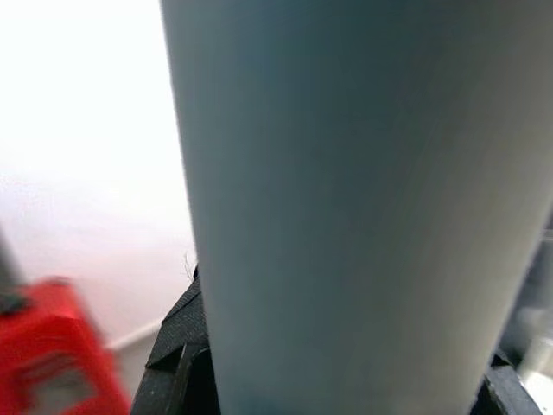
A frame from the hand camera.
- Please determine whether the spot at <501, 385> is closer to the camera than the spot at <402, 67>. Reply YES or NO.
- NO
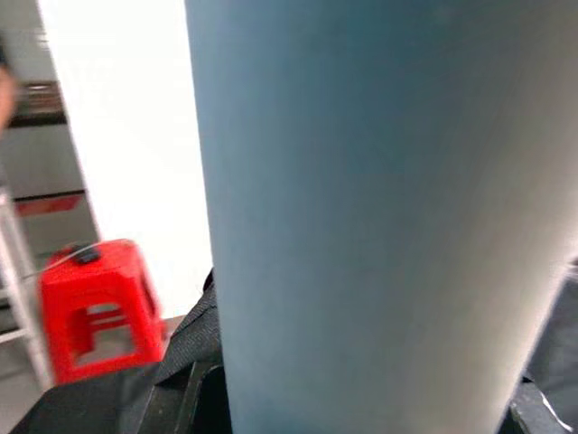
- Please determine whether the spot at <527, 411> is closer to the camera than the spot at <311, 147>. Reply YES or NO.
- NO
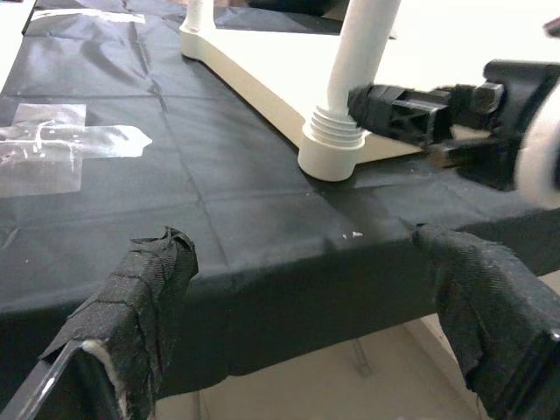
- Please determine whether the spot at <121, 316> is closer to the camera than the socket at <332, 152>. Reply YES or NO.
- YES
